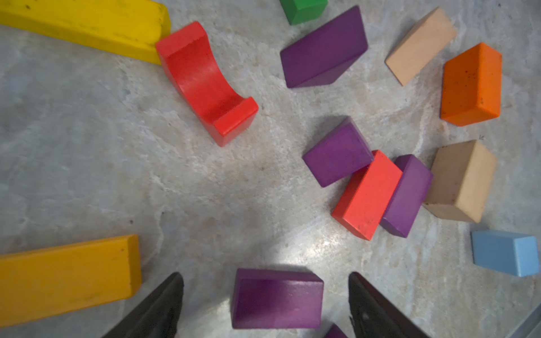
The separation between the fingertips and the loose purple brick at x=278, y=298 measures 0.034 meters.
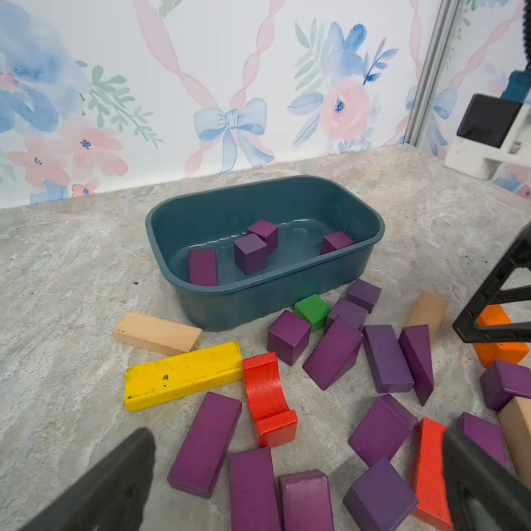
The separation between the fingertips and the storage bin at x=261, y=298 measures 0.185 meters.
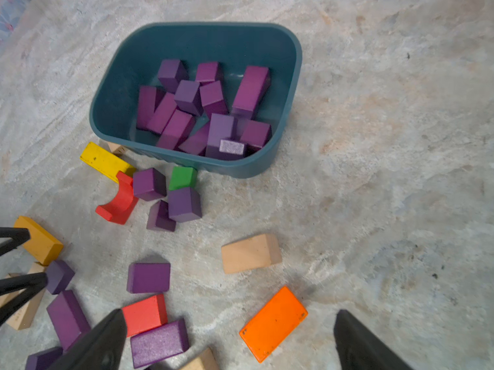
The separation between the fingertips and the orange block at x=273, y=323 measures 0.134 meters.
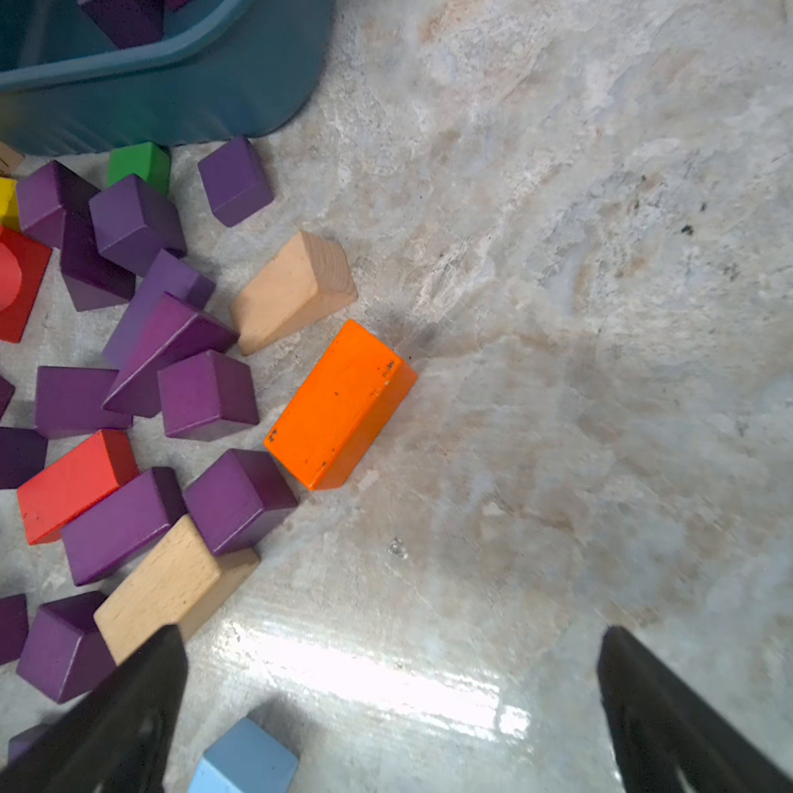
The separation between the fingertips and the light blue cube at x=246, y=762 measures 0.153 meters.
